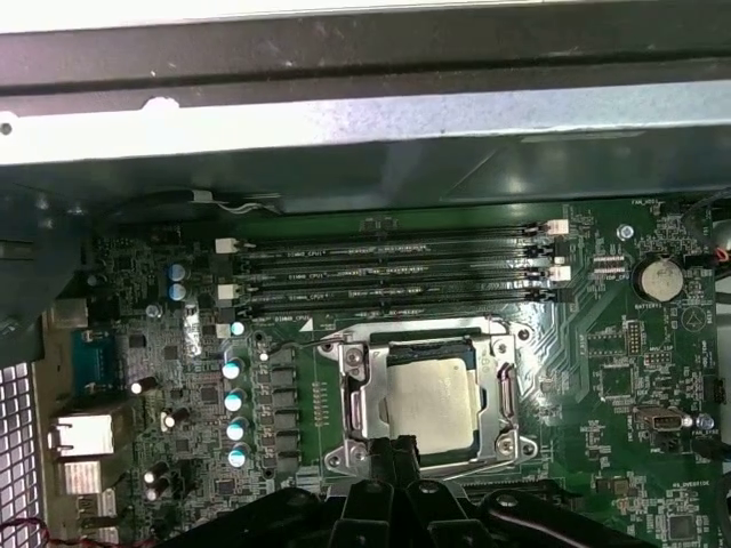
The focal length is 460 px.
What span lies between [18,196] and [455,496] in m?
0.151

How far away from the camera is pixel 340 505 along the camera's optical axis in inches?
4.21

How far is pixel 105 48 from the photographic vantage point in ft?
0.212

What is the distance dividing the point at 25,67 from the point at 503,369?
0.659 ft

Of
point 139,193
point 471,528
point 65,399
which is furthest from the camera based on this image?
point 65,399

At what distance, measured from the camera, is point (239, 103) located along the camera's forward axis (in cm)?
6.6

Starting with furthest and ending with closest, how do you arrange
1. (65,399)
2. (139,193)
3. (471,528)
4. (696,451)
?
(696,451) > (65,399) > (139,193) > (471,528)

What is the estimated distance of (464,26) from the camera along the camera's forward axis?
65mm

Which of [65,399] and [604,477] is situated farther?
[604,477]

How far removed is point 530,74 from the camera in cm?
6.7

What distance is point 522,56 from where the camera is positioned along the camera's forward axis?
6.6cm

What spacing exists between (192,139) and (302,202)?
4.93 inches

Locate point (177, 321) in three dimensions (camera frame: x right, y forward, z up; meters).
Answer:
(-0.089, 0.216, -0.020)

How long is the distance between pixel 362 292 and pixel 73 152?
157 mm

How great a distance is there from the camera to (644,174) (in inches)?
6.54

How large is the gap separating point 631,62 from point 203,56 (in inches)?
2.49

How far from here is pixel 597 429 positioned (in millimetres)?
219

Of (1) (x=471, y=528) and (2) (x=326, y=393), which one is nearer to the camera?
(1) (x=471, y=528)

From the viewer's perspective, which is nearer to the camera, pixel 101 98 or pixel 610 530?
pixel 101 98

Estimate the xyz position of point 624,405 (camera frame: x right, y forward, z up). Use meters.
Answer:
(0.127, 0.219, -0.062)

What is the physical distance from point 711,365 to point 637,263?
0.205 ft

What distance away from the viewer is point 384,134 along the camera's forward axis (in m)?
0.067

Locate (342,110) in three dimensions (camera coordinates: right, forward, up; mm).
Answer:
(-3, 67, 25)
